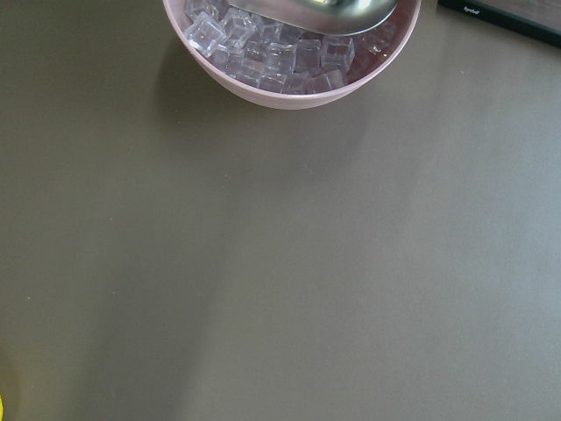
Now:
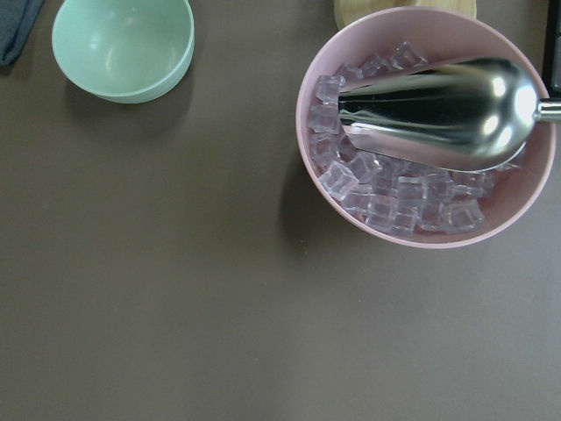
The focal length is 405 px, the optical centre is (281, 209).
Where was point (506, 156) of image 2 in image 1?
[370, 21]
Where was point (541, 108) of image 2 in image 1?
out of view
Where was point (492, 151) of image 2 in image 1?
[356, 11]
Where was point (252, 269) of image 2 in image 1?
[118, 133]
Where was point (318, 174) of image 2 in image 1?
[184, 27]
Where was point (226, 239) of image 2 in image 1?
[95, 100]
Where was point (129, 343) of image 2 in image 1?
out of view
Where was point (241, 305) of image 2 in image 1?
[102, 168]
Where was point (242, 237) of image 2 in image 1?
[113, 100]
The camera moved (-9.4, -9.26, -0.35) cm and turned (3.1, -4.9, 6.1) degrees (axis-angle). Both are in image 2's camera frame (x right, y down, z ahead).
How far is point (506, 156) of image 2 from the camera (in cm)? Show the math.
Match in image 1: (370, 21)
Lens distortion: small
Without the rotation = (370, 21) rotated by (-3.1, 4.9, -6.1) degrees = (385, 33)
Shift in y = 33 - 156 = -123 px
Pixels from centre = 33 - 209 = -176 px
Depth = (focal length * move down - pixels from centre * move ahead) / shift = (405 * (-9.26) - (-176) * (-0.35)) / (-123) = (-3750.3 - 61.6) / (-123) = -3811.9 / (-123) = 31.0 cm
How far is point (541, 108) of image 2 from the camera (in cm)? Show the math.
Match in image 1: out of view, so can't triangulate
Depth by eye: about 29.8 cm
